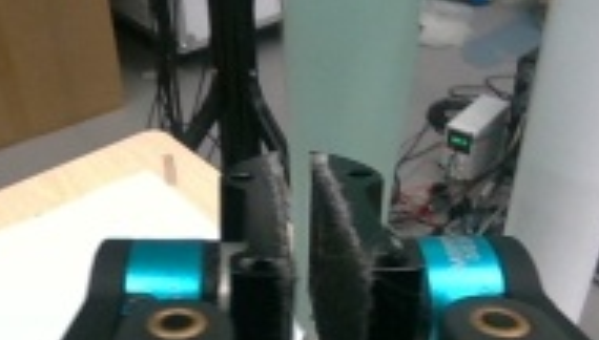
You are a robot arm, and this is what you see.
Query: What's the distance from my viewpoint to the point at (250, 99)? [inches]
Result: 63.1 inches
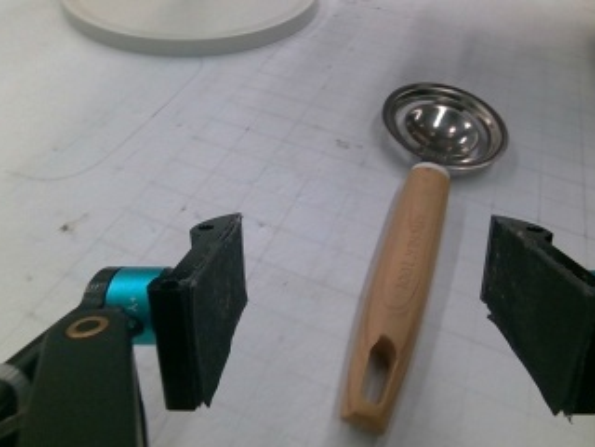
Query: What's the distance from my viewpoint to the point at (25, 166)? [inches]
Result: 8.5 inches
